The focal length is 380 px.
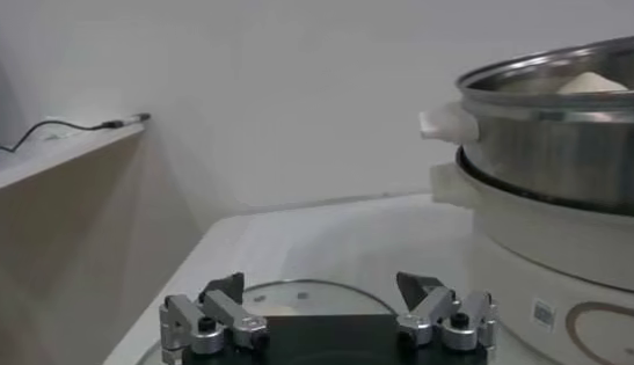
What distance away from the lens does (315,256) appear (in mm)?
535

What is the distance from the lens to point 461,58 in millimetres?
603

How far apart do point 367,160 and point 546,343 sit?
1.381 feet

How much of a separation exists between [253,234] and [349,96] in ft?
0.925

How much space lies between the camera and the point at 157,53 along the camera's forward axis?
65.4 centimetres

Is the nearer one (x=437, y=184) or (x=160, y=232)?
(x=437, y=184)

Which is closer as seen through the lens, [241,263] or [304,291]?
[304,291]

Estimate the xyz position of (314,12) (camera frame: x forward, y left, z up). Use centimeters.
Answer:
(60.5, 0.5, 26.8)

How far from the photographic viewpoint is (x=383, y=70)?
622 mm

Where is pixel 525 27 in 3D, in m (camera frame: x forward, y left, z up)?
(0.577, -0.308, 0.230)

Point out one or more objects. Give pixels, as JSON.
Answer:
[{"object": "round glass lid", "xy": [298, 296]}]

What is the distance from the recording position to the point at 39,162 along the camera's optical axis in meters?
0.477

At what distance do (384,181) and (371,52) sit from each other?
219 millimetres

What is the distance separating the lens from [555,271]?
28.1 cm

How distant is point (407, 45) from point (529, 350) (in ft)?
1.494

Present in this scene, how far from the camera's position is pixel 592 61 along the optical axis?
1.356 feet

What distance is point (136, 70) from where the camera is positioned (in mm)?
667
